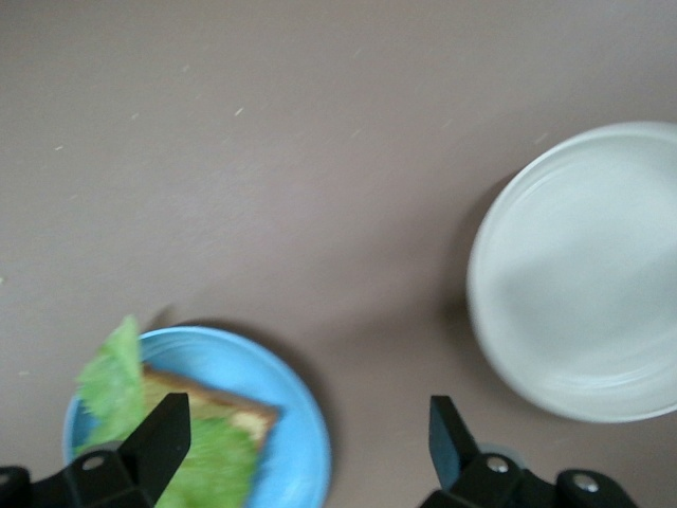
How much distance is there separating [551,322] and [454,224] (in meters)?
0.096

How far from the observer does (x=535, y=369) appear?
10.87 inches

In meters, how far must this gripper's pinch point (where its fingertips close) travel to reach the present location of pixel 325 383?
0.153

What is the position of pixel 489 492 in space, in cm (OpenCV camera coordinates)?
(3.4, 5.5, 9.4)

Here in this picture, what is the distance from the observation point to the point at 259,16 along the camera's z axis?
11.31 inches

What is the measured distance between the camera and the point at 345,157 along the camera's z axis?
293mm

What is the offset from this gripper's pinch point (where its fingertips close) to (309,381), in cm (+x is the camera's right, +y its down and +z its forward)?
(-1.3, 3.7, 15.0)

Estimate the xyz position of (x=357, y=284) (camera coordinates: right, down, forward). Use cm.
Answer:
(1.2, 2.1, 30.3)

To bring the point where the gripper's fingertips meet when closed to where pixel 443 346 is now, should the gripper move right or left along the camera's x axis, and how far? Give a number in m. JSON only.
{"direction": "right", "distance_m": 0.087}

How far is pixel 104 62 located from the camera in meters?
0.300

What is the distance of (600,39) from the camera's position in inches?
10.69

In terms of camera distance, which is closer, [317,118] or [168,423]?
[168,423]

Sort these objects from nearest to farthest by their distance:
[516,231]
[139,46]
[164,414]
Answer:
[164,414]
[516,231]
[139,46]

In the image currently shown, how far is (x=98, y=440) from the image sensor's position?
294 millimetres

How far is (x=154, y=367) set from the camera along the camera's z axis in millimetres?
306

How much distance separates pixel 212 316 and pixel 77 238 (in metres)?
0.122

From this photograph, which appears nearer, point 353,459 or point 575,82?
point 575,82

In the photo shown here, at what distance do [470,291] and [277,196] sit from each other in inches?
6.15

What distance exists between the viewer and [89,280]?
31.9 cm

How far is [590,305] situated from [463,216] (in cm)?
10.8

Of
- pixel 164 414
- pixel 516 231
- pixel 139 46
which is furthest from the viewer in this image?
pixel 139 46

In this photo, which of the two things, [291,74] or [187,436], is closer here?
[187,436]

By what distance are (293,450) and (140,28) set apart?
33.2cm

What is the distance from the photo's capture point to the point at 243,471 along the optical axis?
29.5 cm

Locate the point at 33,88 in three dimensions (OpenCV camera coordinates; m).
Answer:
(-0.232, -0.126, 0.306)

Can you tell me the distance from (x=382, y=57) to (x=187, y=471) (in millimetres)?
322

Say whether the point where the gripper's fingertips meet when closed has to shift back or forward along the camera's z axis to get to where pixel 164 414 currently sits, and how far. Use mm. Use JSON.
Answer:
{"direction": "back", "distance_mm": 34}
